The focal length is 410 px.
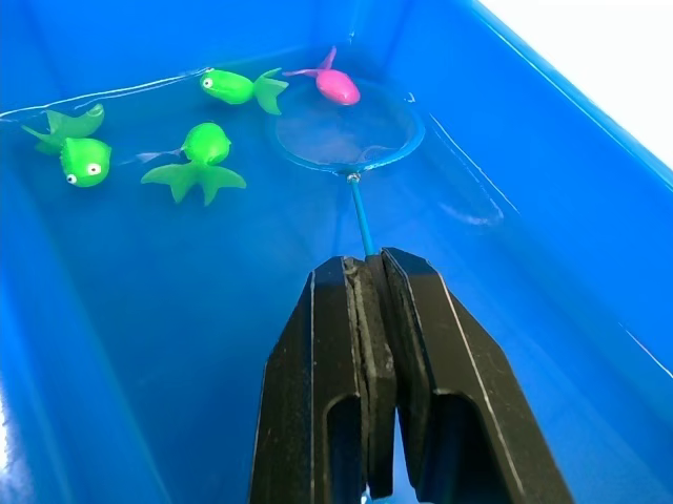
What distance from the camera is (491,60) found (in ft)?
0.54

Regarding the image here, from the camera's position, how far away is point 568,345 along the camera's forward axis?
159 mm

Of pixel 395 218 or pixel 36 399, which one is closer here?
pixel 36 399

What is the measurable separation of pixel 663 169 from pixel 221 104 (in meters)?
0.17

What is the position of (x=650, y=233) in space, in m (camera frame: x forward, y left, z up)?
(0.140, -0.108, 0.005)

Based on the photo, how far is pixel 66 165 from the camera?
0.14m

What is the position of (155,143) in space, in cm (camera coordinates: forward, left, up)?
(17.0, 7.5, 4.4)

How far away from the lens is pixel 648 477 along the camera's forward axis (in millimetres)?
139

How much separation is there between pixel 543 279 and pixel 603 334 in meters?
0.03

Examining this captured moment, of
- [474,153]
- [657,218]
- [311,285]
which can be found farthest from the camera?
[474,153]

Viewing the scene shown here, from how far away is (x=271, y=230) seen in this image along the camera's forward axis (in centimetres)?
16.0

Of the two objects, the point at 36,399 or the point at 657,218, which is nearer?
the point at 36,399

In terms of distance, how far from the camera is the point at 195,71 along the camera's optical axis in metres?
0.18

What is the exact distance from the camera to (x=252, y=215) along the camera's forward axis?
162 mm

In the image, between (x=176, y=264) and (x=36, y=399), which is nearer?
(x=36, y=399)

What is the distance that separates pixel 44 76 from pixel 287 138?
9.5 cm

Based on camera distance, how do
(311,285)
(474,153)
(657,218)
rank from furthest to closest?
(474,153) > (657,218) > (311,285)

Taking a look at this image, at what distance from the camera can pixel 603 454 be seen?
0.14m

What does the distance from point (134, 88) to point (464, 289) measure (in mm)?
163

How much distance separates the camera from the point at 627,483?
0.14 metres

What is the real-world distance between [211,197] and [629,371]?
174 mm

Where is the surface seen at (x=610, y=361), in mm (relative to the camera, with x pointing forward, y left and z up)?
(158, -107, -44)

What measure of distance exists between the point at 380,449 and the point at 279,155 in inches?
5.48
